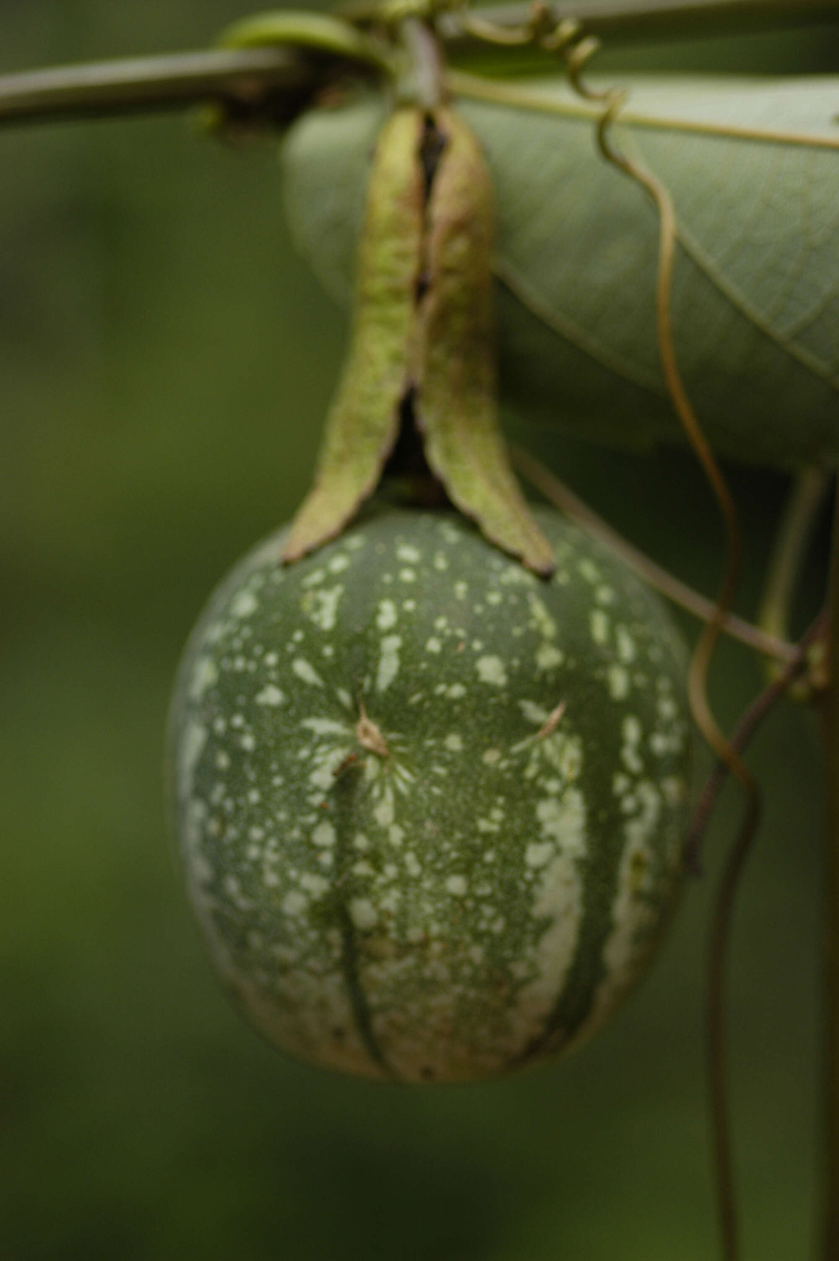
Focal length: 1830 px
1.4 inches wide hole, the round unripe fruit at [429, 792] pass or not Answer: No.
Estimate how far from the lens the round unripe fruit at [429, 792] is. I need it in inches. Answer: It's about 6.7 inches away.
